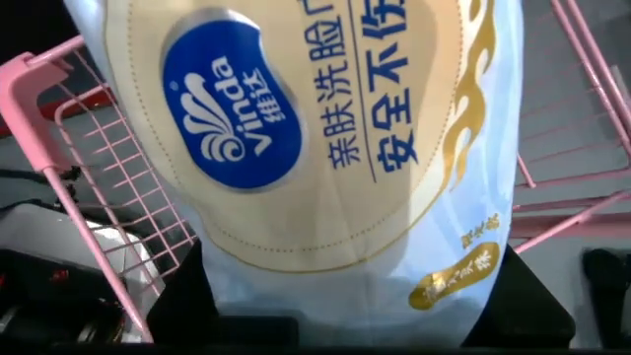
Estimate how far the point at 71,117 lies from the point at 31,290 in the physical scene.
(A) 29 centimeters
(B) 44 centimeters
B
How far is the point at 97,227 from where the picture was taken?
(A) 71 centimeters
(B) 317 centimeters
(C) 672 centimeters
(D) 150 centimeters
A
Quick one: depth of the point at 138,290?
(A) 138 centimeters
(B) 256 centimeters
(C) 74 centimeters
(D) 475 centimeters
C
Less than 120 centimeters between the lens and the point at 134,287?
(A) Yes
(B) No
A
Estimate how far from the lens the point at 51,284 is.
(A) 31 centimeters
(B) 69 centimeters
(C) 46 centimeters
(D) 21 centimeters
B
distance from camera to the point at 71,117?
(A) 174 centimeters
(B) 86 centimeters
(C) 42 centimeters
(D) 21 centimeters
B
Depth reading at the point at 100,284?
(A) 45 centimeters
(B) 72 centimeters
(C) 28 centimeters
B
